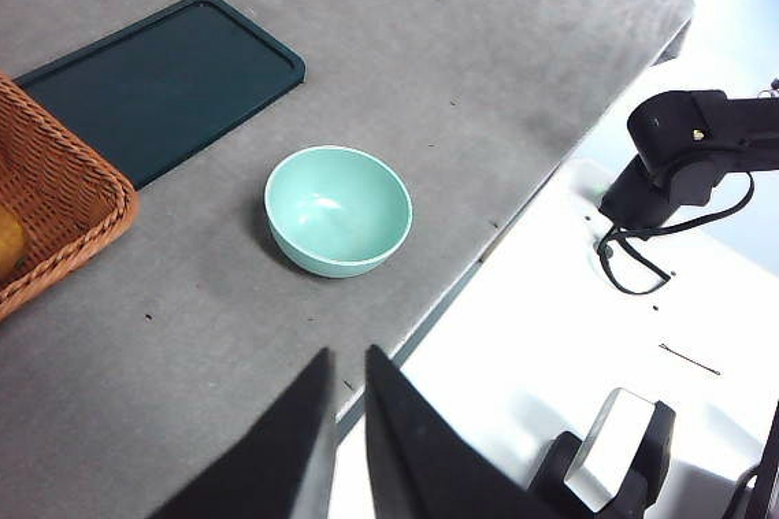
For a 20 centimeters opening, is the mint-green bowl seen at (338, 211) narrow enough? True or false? true
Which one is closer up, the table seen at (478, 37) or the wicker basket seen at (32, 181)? That's the wicker basket.
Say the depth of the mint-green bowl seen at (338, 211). The mint-green bowl seen at (338, 211) sits about 55.9 centimeters away.
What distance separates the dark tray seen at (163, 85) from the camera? Estimated at 60.4 centimeters.
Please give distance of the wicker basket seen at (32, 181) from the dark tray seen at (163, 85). Straight line: 16.2 centimeters.
